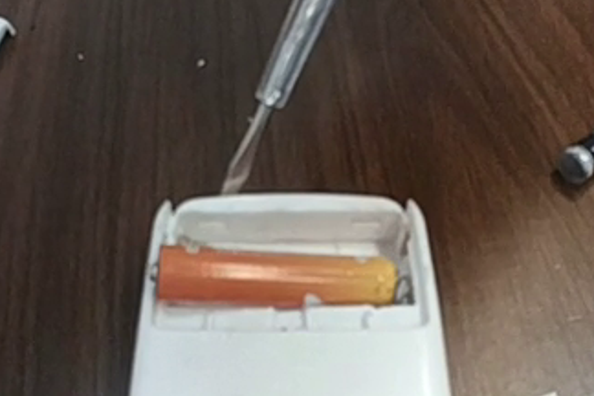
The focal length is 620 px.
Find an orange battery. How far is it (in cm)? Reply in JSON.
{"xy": [202, 274], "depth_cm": 10.5}
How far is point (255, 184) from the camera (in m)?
0.16
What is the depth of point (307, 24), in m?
0.12
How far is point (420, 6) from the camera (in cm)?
20.0
